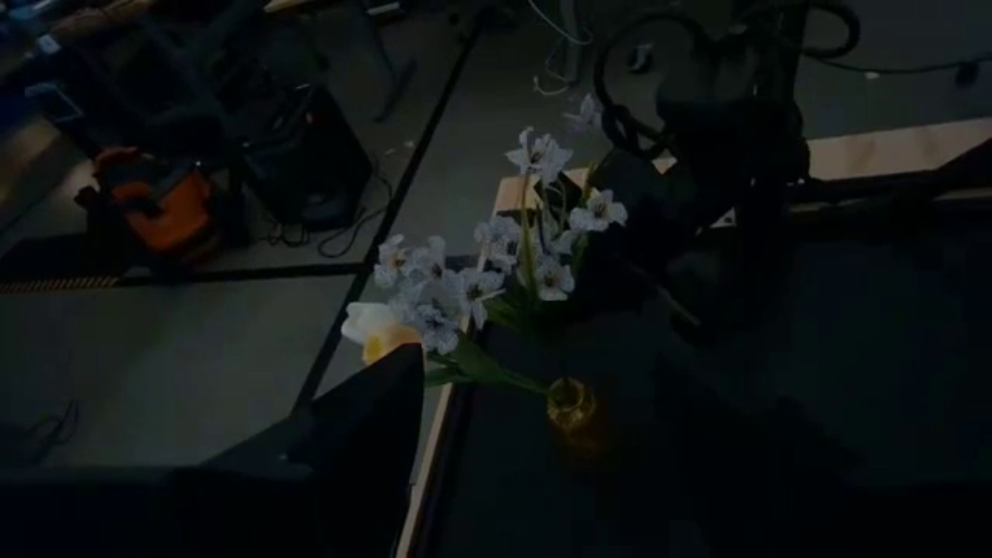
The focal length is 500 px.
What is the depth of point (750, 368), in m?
0.550
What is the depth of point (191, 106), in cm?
307.2
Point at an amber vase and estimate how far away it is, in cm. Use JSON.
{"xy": [577, 413], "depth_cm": 48.8}
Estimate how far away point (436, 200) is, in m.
2.393
